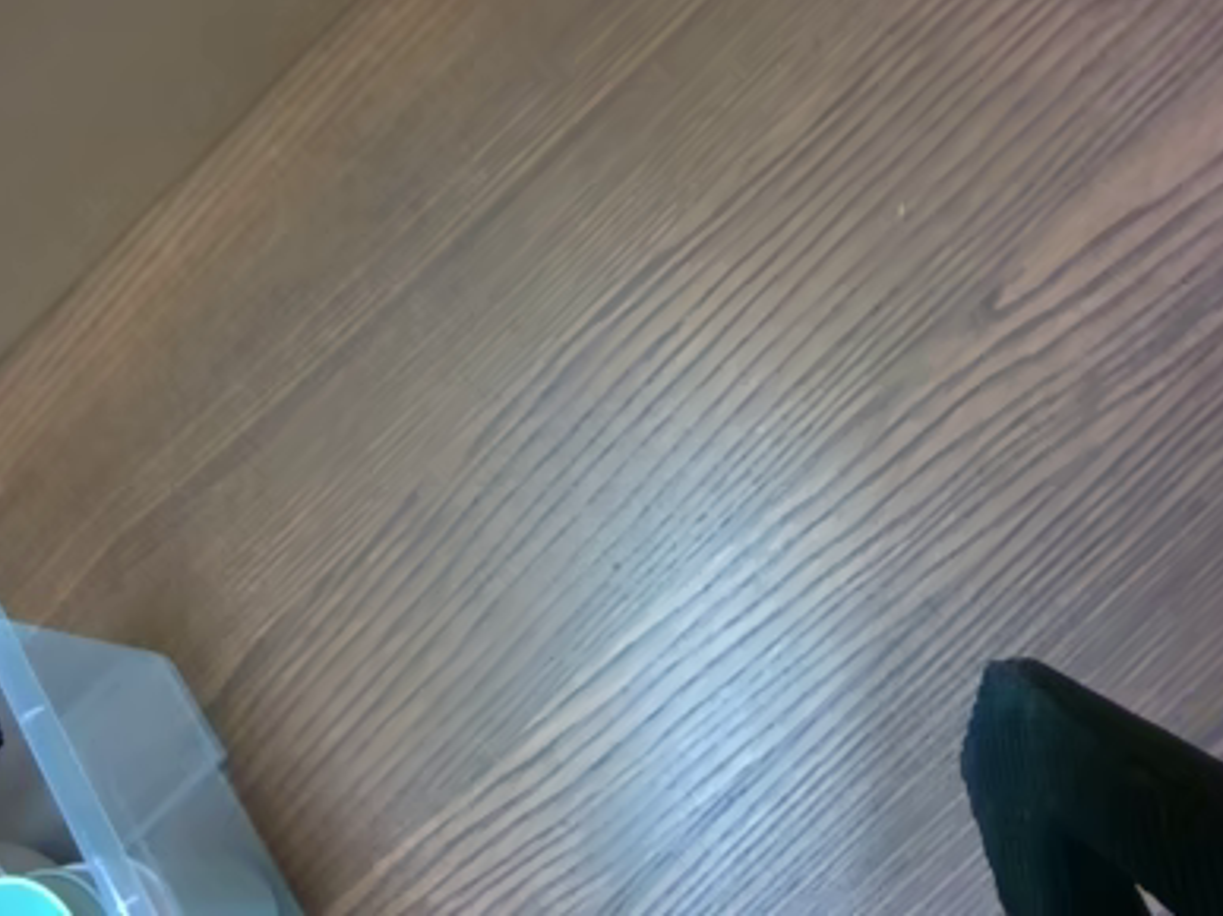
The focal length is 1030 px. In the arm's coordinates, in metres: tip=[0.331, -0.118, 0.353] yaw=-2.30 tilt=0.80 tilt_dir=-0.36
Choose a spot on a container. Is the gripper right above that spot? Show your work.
Container: at (112, 794)
Going straight down, the gripper lands at: (777, 684)
Offset right in the image ~ -0.238 m
Offset up in the image ~ -0.043 m
Image right, in the arm's axes = (cos(yaw), sin(yaw)) = (cos(-2.30), sin(-2.30)) = (-0.666, -0.746)
Image up, in the arm's axes = (-sin(yaw), cos(yaw)) = (0.746, -0.666)
Move = offset right * image right + offset up * image up = -0.238 * (-0.666, -0.746) + (-0.043) * (0.746, -0.666) = (0.126, 0.206) m
Goal = tip + move = (0.331, -0.118) + (0.126, 0.206) = (0.457, 0.088) m
Length of the move = sqrt(0.126**2 + 0.206**2) = 0.241 m
Lined up (within 0.02 m)? 0.241 >= 0.02, so no
